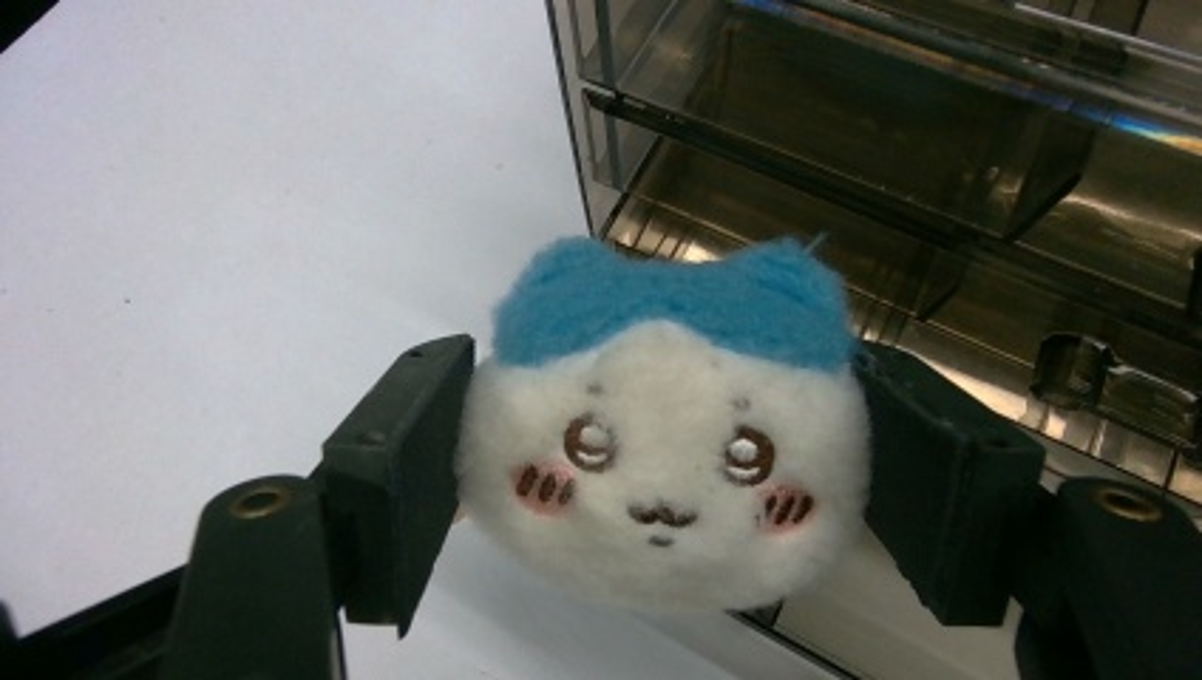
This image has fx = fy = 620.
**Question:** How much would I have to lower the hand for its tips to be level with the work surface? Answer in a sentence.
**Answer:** The drop is 0.054 m.

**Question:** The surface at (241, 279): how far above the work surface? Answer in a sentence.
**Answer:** Its height is 0.000 m.

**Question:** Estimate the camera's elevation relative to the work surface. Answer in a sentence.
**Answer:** It's 0.162 m up.

